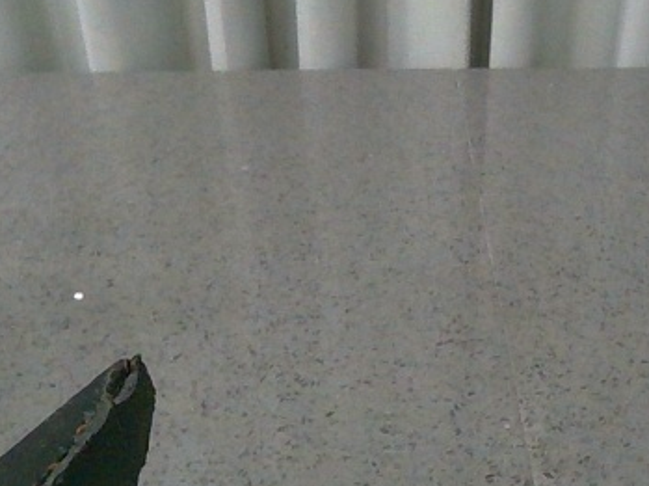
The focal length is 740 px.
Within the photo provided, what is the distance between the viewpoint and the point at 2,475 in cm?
7.8

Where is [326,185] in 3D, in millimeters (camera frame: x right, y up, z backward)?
(2, 38, -487)

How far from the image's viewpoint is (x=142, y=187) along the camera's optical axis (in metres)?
0.49

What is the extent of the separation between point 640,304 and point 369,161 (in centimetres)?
21.5

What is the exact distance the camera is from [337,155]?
1.720ft

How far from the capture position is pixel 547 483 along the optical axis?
0.920 feet

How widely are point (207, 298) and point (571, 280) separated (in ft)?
0.63

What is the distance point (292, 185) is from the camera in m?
0.49

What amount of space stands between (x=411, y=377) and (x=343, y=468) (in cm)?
5.8

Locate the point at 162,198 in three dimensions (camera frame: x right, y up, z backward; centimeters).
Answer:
(-10.3, 2.9, -48.1)

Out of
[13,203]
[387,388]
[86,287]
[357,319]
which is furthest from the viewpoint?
[13,203]

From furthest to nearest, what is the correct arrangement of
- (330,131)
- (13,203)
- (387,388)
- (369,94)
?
(369,94) → (330,131) → (13,203) → (387,388)

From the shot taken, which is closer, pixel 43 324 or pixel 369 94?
pixel 43 324

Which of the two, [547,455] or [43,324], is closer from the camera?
[547,455]

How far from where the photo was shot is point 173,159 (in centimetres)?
52.9

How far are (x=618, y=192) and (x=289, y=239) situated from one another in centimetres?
21.3

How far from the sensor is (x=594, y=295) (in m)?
0.38

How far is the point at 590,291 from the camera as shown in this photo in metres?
0.38

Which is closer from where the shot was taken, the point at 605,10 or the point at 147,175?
the point at 147,175

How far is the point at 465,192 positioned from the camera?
47.2 centimetres

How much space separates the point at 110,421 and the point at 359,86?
572 millimetres

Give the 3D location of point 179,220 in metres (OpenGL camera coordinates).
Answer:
(-0.088, 0.014, -0.457)

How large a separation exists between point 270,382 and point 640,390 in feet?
0.53
